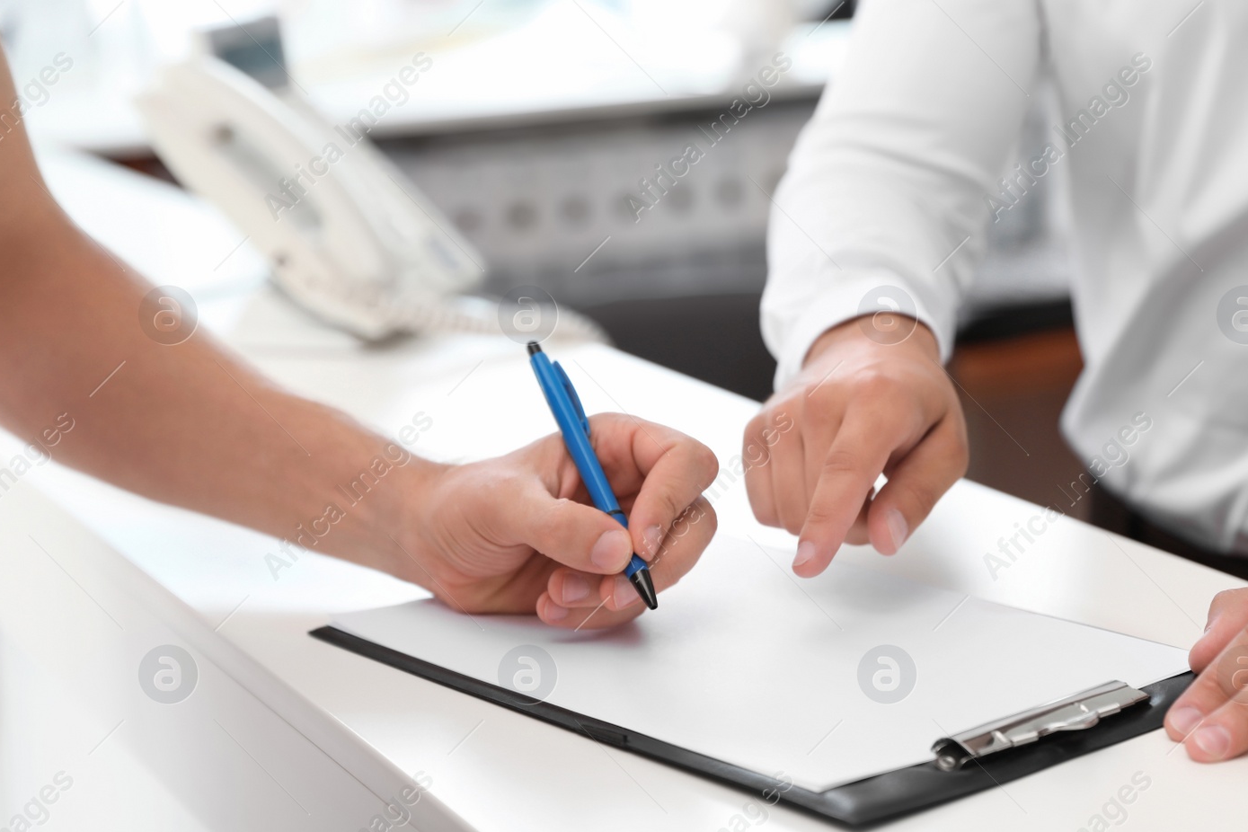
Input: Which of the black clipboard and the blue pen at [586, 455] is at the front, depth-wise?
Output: black clipboard
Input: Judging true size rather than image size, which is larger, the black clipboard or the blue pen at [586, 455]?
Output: black clipboard
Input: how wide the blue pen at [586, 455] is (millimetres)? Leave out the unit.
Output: 9
